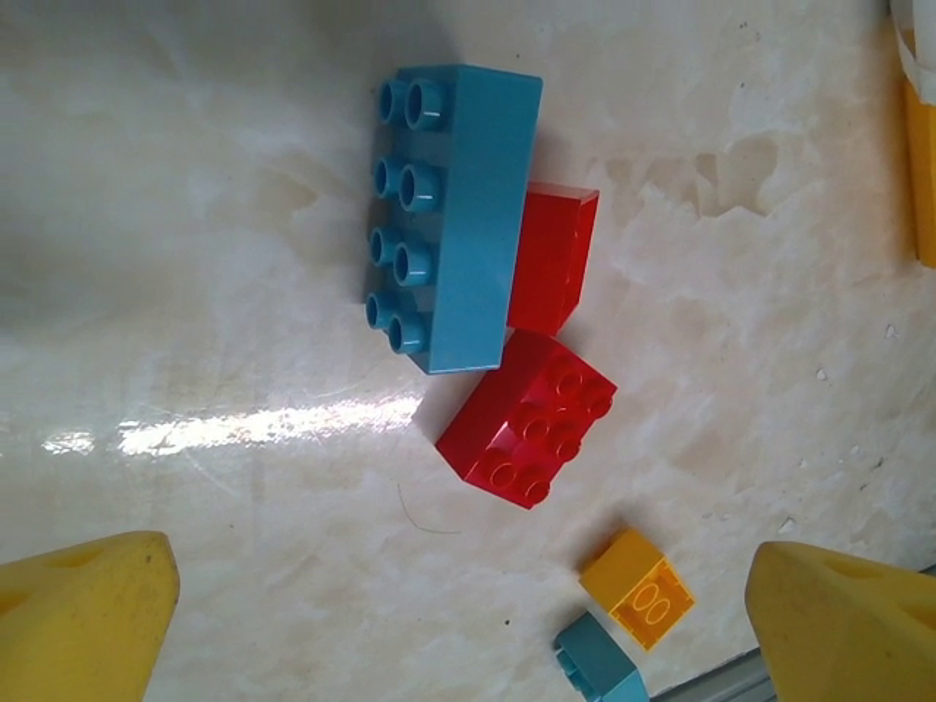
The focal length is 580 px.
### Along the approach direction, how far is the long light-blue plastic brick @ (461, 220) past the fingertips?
Around 0.05 m

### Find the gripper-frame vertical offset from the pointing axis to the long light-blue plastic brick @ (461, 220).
Up 0.05 m

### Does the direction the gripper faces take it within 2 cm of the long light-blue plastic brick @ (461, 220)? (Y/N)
N

